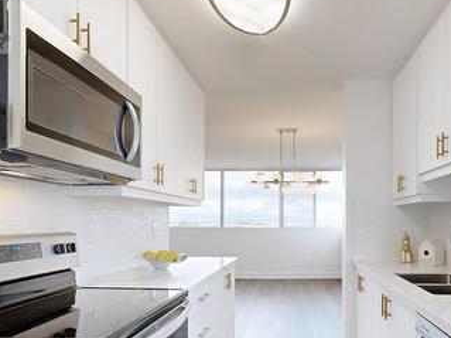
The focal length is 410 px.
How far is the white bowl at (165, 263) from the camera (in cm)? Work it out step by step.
Edge pixels: (146, 261), (187, 256)
Real span ≈ 24.7 cm
Span in pixels = √((187 - 146)² + (261 - 256)²) = 41 px
Depth = focal length × real span / span in pixels = 410 × 24.7 / 41 = 247.0 cm
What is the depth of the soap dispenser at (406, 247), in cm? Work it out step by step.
Edge pixels: (406, 232), (406, 263)
Real span ≈ 23.6 cm
Span in pixels = 263 - 232 = 31 px
Depth = focal length × real span / span in pixels = 410 × 23.6 / 31 = 312.1 cm
